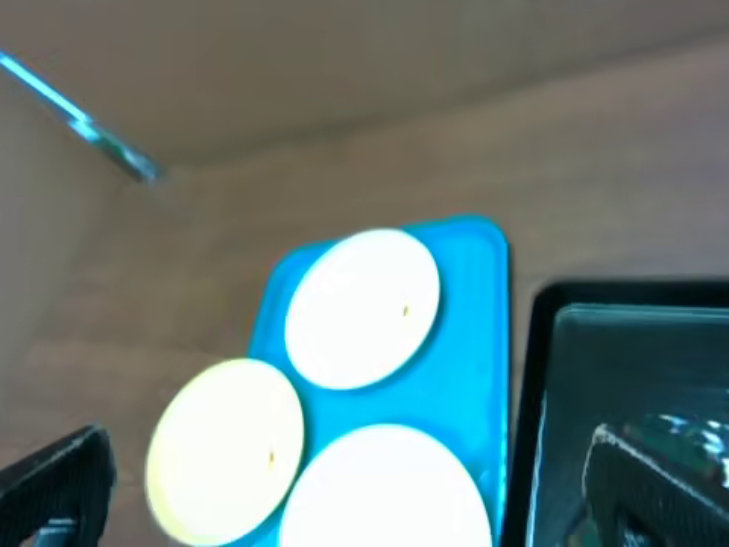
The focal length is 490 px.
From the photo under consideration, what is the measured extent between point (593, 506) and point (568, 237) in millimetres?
415

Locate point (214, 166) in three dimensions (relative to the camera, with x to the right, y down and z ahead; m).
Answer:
(-0.278, -0.198, 0.902)

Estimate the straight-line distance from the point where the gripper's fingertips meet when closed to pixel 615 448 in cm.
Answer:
4.8

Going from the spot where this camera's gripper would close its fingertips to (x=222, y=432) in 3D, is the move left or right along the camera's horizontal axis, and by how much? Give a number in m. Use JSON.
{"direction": "left", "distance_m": 0.155}

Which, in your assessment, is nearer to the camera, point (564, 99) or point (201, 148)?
point (564, 99)

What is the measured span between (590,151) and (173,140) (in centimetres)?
70.6

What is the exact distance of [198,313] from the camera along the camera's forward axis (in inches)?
27.34

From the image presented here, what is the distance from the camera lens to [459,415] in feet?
1.417

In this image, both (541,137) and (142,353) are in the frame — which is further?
(142,353)

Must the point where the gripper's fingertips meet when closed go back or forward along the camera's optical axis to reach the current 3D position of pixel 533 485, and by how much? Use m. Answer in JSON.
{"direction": "forward", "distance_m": 0.280}

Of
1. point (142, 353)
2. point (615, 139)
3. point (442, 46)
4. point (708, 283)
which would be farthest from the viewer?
point (142, 353)

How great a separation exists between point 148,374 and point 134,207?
0.446m

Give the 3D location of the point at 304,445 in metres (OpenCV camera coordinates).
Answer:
(-0.061, 0.173, 0.492)

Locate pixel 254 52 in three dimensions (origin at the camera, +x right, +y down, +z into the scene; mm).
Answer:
(-151, -302, 664)

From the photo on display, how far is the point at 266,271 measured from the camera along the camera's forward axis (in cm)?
67.0

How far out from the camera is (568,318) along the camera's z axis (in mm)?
428

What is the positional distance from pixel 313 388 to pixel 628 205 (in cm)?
35.5

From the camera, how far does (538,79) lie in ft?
1.974

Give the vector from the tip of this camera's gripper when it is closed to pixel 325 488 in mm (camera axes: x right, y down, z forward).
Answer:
(-32, 161, 351)

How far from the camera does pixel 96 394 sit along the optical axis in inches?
28.17

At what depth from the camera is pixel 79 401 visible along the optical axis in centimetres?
72.6

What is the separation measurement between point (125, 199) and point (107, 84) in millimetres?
290

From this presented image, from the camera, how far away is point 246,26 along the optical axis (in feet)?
2.059

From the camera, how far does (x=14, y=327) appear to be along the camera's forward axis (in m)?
0.881

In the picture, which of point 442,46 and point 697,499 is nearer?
point 697,499

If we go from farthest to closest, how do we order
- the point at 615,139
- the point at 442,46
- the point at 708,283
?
the point at 442,46
the point at 615,139
the point at 708,283

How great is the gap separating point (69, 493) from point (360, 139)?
0.685 metres
